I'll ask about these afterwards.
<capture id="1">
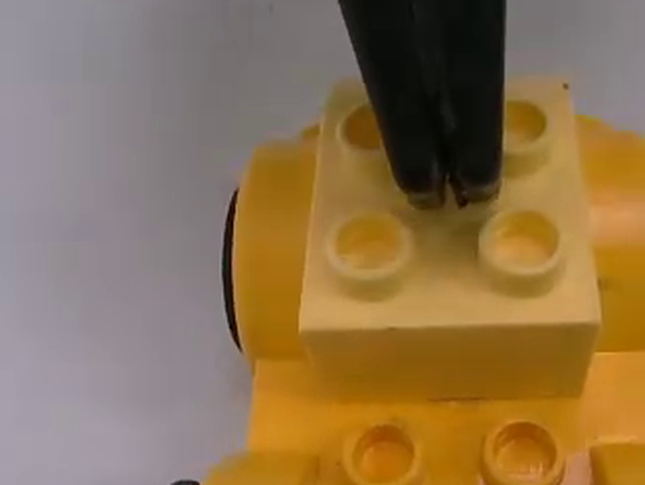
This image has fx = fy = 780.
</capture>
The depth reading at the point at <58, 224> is 14.5cm.
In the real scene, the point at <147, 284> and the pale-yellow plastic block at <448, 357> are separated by 6.4cm, point to point.
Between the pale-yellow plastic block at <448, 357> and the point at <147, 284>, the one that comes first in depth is the pale-yellow plastic block at <448, 357>.
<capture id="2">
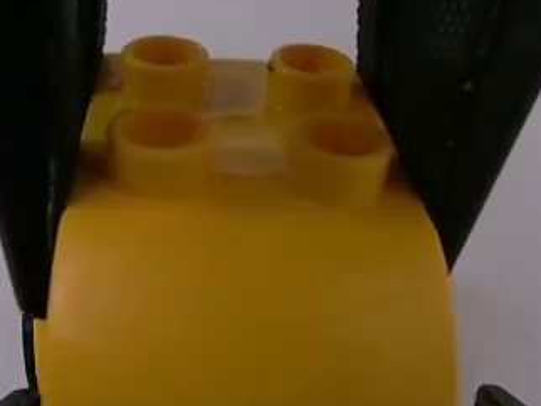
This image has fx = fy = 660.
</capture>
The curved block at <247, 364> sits 5.3cm from the camera.
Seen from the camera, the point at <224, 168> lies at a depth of 6.1cm.
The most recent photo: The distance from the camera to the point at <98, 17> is 7.3cm.
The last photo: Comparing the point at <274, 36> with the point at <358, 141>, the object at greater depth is the point at <274, 36>.
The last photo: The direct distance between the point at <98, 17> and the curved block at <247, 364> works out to 4.3cm.
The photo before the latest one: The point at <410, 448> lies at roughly 9.2cm from the camera.
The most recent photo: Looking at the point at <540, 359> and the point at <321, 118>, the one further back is the point at <540, 359>.
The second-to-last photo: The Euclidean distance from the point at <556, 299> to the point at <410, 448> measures 2.6cm.
